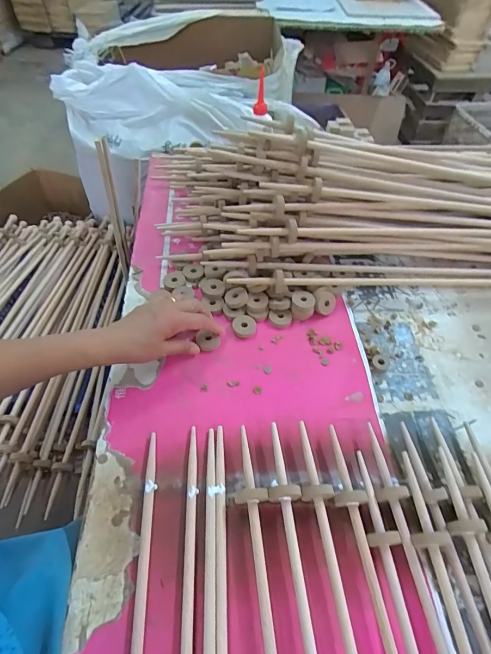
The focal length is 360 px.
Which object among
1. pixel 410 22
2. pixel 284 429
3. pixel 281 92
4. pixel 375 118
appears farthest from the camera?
pixel 375 118

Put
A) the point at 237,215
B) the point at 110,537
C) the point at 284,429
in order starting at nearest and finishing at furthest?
the point at 110,537 < the point at 284,429 < the point at 237,215

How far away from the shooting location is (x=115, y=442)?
42.8cm

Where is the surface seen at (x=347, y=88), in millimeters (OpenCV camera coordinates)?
(518, -1209, 1822)

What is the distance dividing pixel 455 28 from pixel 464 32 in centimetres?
9.8

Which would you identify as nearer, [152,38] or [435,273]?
[435,273]

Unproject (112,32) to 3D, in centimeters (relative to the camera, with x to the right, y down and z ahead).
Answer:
(-34.3, -76.3, 92.9)

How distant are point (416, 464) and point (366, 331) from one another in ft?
0.67

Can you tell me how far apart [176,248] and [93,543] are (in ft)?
1.51

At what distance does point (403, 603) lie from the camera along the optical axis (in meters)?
0.35

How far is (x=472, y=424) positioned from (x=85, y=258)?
91.9 cm

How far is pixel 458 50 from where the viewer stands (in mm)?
1672

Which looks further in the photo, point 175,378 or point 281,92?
point 281,92

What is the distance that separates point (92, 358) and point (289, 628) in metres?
0.33

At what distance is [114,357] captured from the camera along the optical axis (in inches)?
16.24

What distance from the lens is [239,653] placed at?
32.1 cm

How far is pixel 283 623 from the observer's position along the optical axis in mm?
329

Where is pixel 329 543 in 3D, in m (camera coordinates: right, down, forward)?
(0.086, 0.222, 0.367)

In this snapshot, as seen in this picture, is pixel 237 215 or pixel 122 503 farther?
pixel 237 215

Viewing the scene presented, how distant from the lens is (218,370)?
0.49 m

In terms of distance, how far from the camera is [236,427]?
443 mm

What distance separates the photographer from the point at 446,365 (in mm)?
517

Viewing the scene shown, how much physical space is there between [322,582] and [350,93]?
2.12 m
